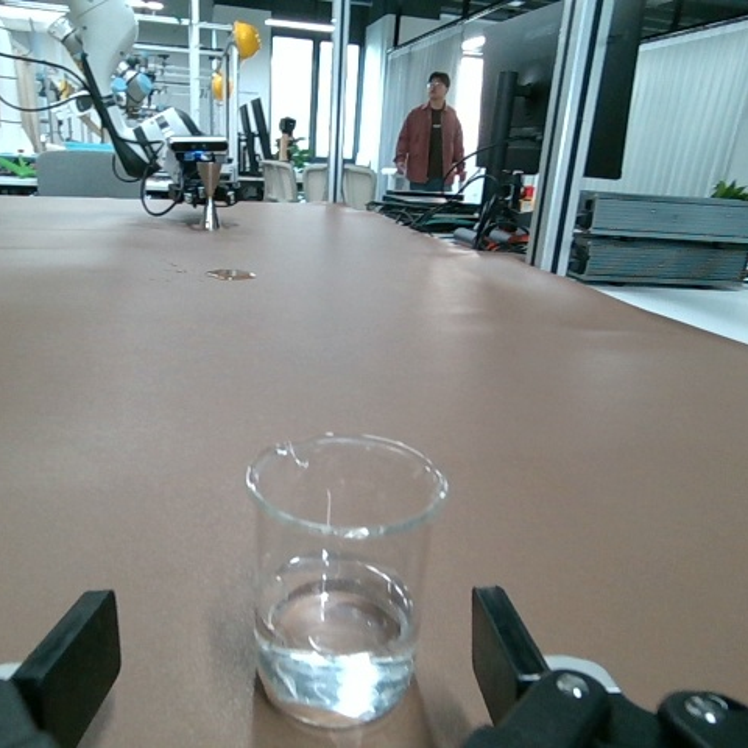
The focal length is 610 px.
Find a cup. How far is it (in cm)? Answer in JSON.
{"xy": [349, 505], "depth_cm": 24.2}
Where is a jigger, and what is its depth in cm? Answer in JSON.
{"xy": [211, 170], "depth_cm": 111.3}
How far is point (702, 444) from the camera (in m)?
0.323
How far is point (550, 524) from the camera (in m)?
0.242
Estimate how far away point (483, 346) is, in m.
0.481
